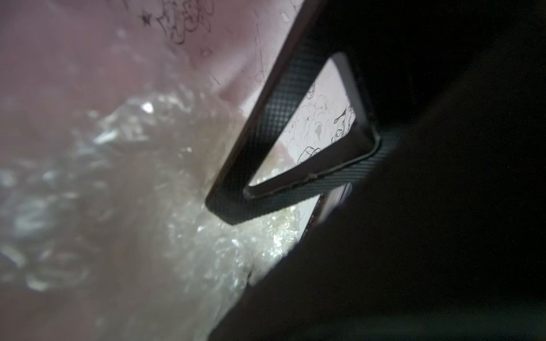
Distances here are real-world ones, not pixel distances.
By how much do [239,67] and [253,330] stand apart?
9.9cm

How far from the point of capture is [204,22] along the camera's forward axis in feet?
0.27

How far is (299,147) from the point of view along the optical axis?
0.15 meters

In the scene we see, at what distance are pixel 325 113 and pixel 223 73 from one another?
116 mm

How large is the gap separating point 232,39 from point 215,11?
0.01m

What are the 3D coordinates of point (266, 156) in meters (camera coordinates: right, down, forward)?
(0.000, -0.004, 0.067)

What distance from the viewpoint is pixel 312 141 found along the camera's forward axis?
0.17 m

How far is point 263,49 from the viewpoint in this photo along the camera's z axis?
109mm

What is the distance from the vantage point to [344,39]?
0.05m

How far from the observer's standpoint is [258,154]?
0.07 metres

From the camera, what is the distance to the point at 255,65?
10.6 centimetres

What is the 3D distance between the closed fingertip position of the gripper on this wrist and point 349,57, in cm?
9.3

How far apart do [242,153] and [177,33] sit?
0.168 feet

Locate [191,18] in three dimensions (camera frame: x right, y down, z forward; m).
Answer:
(-0.030, -0.056, 0.076)

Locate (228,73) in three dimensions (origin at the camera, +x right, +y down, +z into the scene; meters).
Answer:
(-0.018, -0.043, 0.093)

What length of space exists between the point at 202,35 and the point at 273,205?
0.241 feet

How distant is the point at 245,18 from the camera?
9.7cm

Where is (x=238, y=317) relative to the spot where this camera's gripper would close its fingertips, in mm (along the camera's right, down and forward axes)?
(-7, -16, -48)

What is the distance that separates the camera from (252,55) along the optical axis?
10.3 centimetres

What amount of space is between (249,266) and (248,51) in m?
0.12
